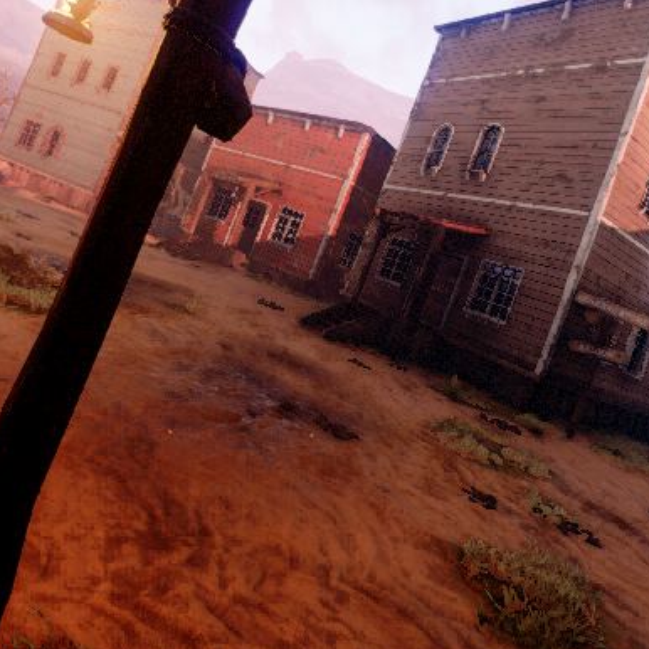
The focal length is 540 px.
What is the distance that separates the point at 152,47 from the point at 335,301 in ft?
49.5

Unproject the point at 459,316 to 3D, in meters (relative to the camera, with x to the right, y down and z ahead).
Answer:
(3.73, -0.30, 14.83)

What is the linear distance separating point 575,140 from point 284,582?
1329 centimetres

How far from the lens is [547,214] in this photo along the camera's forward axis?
1328cm

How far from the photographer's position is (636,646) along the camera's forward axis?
415 cm

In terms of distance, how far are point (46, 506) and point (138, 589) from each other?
0.74m

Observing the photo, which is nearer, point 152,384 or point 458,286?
point 152,384

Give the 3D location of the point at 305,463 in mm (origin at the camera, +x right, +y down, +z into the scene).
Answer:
(-166, 1202, 5117)

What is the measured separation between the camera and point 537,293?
13.1 metres

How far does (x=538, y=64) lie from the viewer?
14354 mm

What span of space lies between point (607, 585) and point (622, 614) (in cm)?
53

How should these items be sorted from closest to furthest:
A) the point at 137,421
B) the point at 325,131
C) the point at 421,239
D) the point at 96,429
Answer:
the point at 96,429 → the point at 137,421 → the point at 421,239 → the point at 325,131

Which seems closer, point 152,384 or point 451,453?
point 152,384

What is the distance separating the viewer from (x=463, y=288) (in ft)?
49.0

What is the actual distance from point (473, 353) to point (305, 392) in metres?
8.00

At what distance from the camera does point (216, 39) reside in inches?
57.7

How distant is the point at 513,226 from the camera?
46.0 feet

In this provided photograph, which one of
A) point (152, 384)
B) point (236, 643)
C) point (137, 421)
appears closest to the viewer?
point (236, 643)

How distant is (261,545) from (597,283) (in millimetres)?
12015

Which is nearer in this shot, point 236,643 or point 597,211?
point 236,643

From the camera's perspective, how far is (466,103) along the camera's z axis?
16.3m

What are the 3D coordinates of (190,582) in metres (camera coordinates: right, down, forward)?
(-0.67, 1.26, 2.97)

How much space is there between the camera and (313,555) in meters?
3.66
